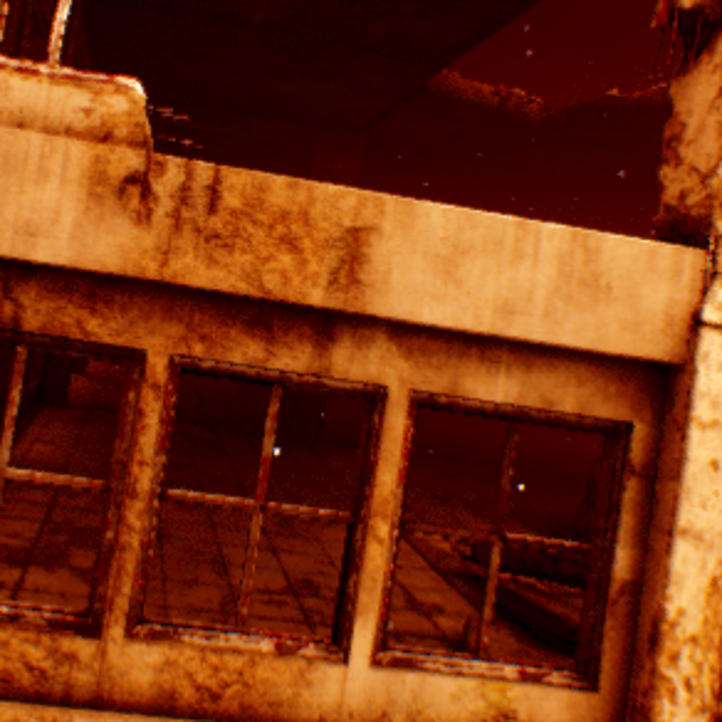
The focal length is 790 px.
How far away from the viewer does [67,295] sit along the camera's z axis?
410cm

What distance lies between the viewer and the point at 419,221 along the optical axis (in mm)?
4474

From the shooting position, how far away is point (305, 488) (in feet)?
35.8

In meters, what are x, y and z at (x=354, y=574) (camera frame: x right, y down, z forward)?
(-0.08, 1.18, 4.76)

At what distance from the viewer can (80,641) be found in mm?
4311

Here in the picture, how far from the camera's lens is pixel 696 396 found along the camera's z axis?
16.2ft

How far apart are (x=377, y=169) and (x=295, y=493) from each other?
9.18 metres

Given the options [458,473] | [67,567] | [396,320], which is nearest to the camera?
[396,320]

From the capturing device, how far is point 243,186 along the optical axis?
165 inches

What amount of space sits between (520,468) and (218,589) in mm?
10381

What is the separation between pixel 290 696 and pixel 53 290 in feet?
8.52

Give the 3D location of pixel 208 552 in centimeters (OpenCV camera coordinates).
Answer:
(-146, 174, 749)

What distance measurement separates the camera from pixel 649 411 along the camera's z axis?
510cm

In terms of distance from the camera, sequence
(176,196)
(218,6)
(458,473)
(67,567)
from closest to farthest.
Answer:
(176,196) → (67,567) → (218,6) → (458,473)

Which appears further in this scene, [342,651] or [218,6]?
[218,6]

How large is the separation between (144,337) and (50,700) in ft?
6.55

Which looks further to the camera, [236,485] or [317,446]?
[317,446]

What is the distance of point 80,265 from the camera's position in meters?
3.99

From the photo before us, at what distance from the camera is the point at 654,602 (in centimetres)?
505

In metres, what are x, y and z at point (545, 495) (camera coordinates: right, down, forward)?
(2.81, 2.05, 13.79)

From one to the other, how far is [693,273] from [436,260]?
1.55m

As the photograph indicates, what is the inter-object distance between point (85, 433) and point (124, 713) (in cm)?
775

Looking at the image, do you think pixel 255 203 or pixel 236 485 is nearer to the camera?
pixel 255 203
